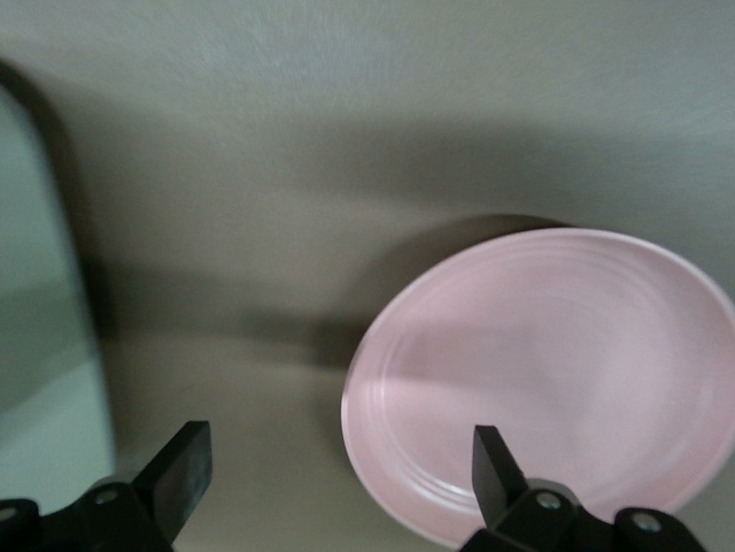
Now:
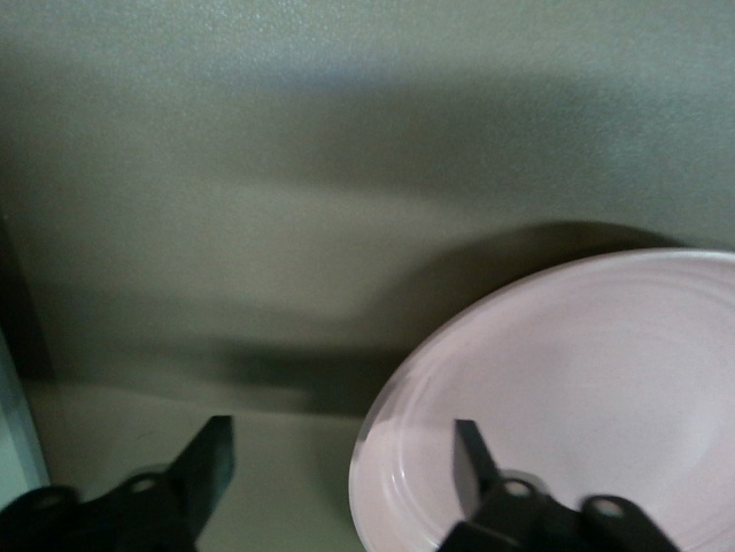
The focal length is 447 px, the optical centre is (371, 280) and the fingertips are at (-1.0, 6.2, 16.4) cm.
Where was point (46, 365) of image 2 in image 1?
[116, 328]
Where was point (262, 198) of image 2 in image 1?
[276, 202]
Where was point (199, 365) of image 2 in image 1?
[226, 329]
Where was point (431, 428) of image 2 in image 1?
[405, 377]
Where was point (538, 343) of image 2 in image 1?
[478, 305]
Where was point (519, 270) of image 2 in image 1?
[459, 249]
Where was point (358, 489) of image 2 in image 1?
[351, 433]
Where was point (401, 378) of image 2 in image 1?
[376, 335]
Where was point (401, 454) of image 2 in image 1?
[383, 400]
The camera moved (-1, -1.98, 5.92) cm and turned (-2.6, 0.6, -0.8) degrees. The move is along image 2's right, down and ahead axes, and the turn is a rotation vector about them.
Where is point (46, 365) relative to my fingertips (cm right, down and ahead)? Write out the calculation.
Match in image 1: (116, 328)
Lens distortion: small
Corrected for the turn = (116, 328) rotated by (2.6, -0.6, 0.8) degrees = (110, 304)
Disparity in x = 110 - 46 = 64 px
Pixels from centre = 110 - 371 = -261 px
Depth = (focal length * move right - pixels from centre * move ahead) / disparity = (447 * (-1) - (-261) * 5.92) / 64 = (-447 - (-1545.12)) / 64 = 1098.12 / 64 = 17.2 cm
Right of the camera: about -12.7 cm
Down from the camera: about 3.3 cm
From the fingertips = (right, down, depth) - fingertips = (-12.7, 3.3, 17.2) - (-1.0, 6.2, 16.4) = (-11.7, -2.9, 0.8) cm
If I closed now, would that point be between the fingertips? no
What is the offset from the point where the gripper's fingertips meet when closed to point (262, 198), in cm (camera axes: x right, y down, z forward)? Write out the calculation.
Match in image 1: (276, 202)
Lens distortion: small
Corrected for the turn = (276, 202) rotated by (2.6, -0.6, 0.8) degrees = (271, 179)
Disparity in y = 179 - 198 = -19 px
Pixels from centre = 179 - 280 = -101 px
Depth = (focal length * move down - pixels from centre * move ahead) / disparity = (447 * (-1.98) - (-101) * 5.92) / (-19) = (-885.06 - (-597.92)) / (-19) = -287.14 / (-19) = 15.1 cm
Right of the camera = (x - centre x) * depth / focal length = (262 - 371) * 15.1 / 447 = -3.7 cm
Down from the camera = (y - centre y) * depth / focal length = (198 - 280) * 15.1 / 447 = -2.8 cm
From the fingertips = (right, down, depth) - fingertips = (-3.7, -2.8, 15.1) - (-1.0, 6.2, 16.4) = (-2.7, -9.0, -1.3) cm
If I closed now, would that point be between the fingertips? no
